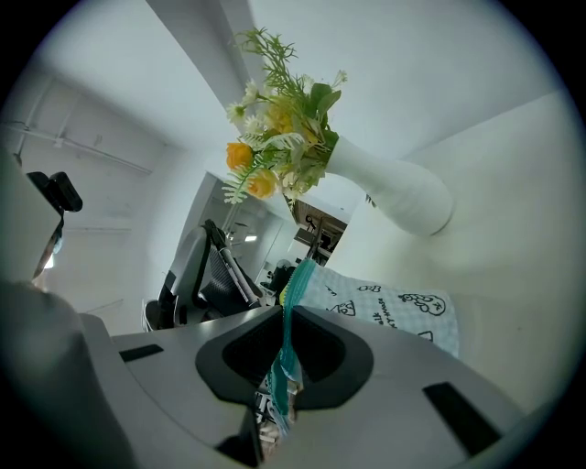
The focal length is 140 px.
The range from the camera to the white vase at (394, 195) is 15.6 centimeters.
In the real scene, the white vase at (394, 195) and pixel (377, 233) are separated by 23.3 centimeters, point to point.
From the lens, pixel (220, 264) is about 14.4 centimeters away.
Relative to the camera, pixel (377, 233) sits at a depth of 35.7 centimeters.
